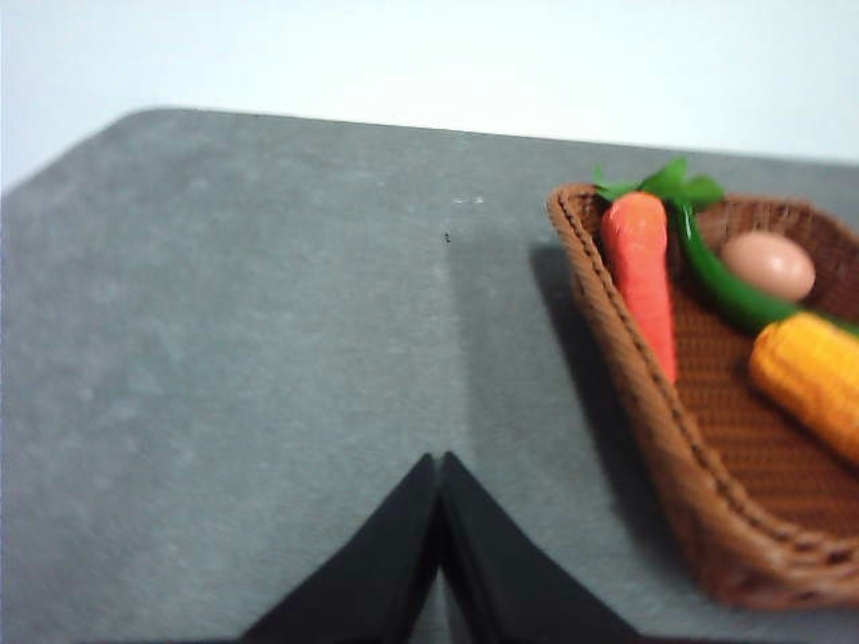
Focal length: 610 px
teleop check: sideways distance from claw to the corn @ column 808, row 380 in inches? Round it.
=> right: 7 inches
What is the fingertip distance to the carrot @ column 643, row 275 in inches? Round it.
=> ~10 inches
find the forward offset of the corn @ column 808, row 380 from the fingertips along the tool axis
I need it in inches. Round it.
=> ~6 inches
